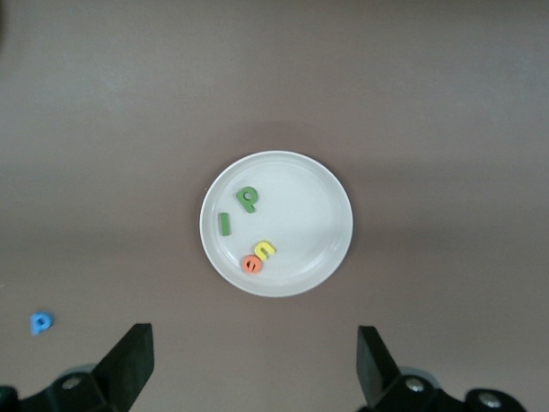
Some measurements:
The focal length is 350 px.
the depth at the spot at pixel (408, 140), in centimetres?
Somewhere near 44.8 cm.
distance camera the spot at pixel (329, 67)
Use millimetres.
Looks like 427 mm.
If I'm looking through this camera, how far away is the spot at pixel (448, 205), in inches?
I'd say 18.4 in.
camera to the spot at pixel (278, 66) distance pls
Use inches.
Roughly 16.8 in.
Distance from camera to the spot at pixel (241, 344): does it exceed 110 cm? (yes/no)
No
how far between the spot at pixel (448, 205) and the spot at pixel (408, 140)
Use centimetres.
Somewhere around 10.8 cm.
